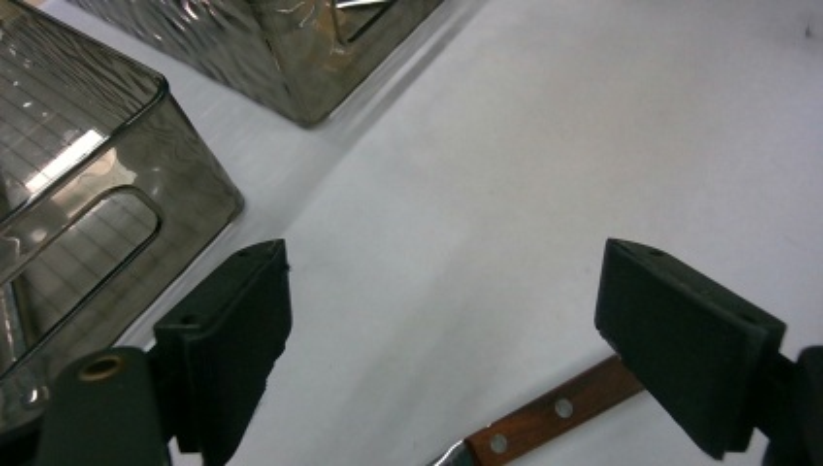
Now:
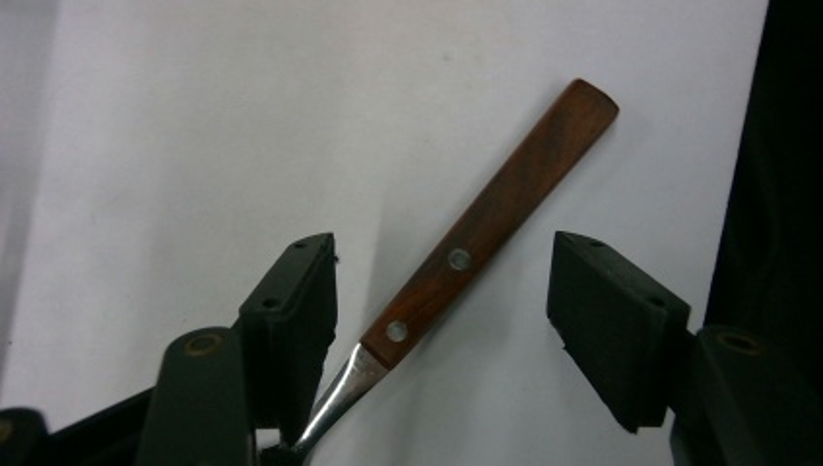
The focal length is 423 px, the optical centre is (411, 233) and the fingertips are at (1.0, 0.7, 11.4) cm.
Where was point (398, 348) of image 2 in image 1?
[494, 459]
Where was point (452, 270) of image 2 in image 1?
[556, 414]
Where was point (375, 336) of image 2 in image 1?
[479, 438]
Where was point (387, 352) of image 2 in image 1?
[484, 457]
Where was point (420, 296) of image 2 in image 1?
[525, 422]
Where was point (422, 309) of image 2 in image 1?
[524, 434]
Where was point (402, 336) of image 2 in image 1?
[502, 450]
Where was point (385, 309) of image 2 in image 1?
[493, 422]
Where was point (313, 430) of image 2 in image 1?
out of view
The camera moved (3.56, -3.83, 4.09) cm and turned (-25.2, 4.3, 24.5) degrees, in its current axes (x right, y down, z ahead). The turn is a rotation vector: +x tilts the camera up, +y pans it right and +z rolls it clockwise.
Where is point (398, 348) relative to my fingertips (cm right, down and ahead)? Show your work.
Match in image 1: (494, 459)
Lens distortion: small
With the camera's turn undone = (494, 459) rotated by (25.2, -4.3, -24.5) degrees = (494, 217)
Disparity in y = 217 - 348 = -131 px
Pixels from centre = 217 - 233 = -16 px
Depth = (focal length * move down - pixels from centre * move ahead) / disparity = (423 * (-3.83) - (-16) * 4.09) / (-131) = (-1620.09 - (-65.44)) / (-131) = -1554.65 / (-131) = 11.9 cm
Right of the camera = (x - centre x) * depth / focal length = (398 - 411) * 11.9 / 423 = -0.4 cm
Down from the camera = (y - centre y) * depth / focal length = (348 - 233) * 11.9 / 423 = 3.2 cm
From the fingertips = (right, down, depth) - fingertips = (-0.4, 3.2, 11.9) - (1.0, 0.7, 11.4) = (-1.4, 2.5, 0.5) cm
Between the fingers? no
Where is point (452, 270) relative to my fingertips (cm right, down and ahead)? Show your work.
Match in image 1: (556, 414)
Lens distortion: small
With the camera's turn undone = (556, 414) rotated by (25.2, -4.3, -24.5) degrees = (534, 159)
Disparity in y = 159 - 270 = -111 px
Pixels from centre = 159 - 233 = -74 px
Depth = (focal length * move down - pixels from centre * move ahead) / disparity = (423 * (-3.83) - (-74) * 4.09) / (-111) = (-1620.09 - (-302.66)) / (-111) = -1317.43 / (-111) = 11.9 cm
Right of the camera = (x - centre x) * depth / focal length = (452 - 411) * 11.9 / 423 = 1.2 cm
Down from the camera = (y - centre y) * depth / focal length = (270 - 233) * 11.9 / 423 = 1.0 cm
From the fingertips = (right, down, depth) - fingertips = (1.2, 1.0, 11.9) - (1.0, 0.7, 11.4) = (0.2, 0.3, 0.5) cm
Between the fingers? yes
